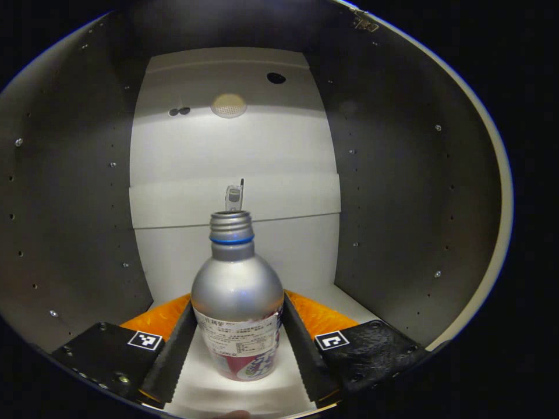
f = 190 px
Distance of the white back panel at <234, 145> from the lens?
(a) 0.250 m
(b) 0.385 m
(a)
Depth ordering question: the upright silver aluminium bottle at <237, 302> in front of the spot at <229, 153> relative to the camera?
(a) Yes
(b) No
(a)
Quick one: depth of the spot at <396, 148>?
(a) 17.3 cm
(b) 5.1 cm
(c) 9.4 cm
(a)
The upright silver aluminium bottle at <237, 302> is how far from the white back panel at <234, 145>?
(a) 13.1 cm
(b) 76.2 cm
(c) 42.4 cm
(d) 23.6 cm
(d)
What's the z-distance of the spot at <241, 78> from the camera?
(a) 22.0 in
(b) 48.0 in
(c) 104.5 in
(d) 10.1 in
(d)
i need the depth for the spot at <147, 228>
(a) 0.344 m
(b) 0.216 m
(b)
